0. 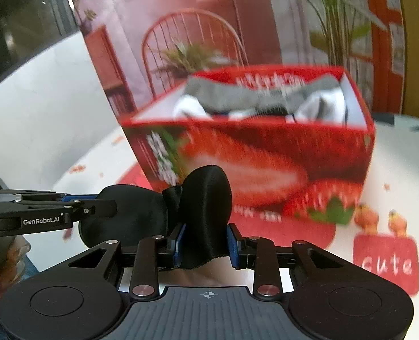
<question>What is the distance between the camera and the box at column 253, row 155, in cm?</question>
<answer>21.9 centimeters.</answer>
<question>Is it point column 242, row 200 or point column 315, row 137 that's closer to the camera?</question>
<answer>Point column 315, row 137.</answer>
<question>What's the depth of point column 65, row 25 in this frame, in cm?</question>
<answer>91.7 centimeters.</answer>
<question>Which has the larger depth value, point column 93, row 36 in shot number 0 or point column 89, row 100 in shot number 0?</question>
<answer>Point column 89, row 100 in shot number 0.</answer>
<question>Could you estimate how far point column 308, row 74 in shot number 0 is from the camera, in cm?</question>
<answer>33.2 centimeters.</answer>
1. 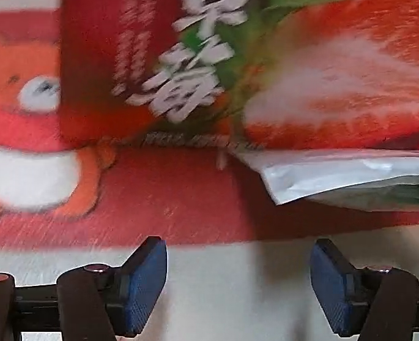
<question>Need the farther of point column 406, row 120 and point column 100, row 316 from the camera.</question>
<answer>Point column 406, row 120.</answer>
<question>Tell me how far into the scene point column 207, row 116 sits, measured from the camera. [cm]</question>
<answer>22.1 centimeters.</answer>
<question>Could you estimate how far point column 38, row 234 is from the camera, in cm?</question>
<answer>18.8 centimeters.</answer>
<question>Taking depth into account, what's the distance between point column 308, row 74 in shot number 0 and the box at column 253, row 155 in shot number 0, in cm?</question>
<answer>24.0 centimeters.</answer>
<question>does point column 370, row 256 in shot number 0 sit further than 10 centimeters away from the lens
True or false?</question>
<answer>True.</answer>
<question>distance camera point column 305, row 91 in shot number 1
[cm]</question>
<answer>21.6 centimeters.</answer>
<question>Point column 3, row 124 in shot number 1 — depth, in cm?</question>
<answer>22.0 centimeters.</answer>
